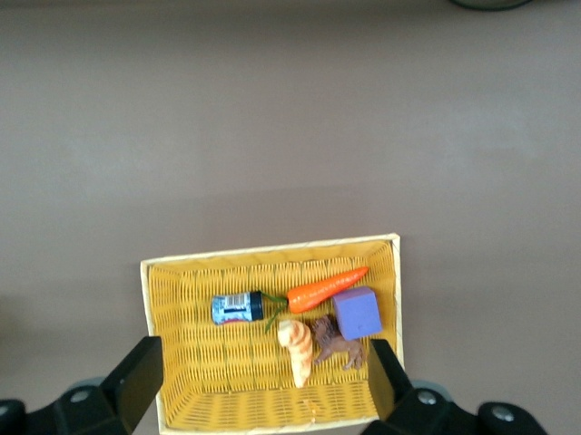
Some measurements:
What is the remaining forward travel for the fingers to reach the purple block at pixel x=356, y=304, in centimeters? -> 35.6 cm
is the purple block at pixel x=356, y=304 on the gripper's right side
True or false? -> True
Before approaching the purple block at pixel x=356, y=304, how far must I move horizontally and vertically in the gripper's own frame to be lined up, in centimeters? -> Right 11.0 cm / down 11.1 cm
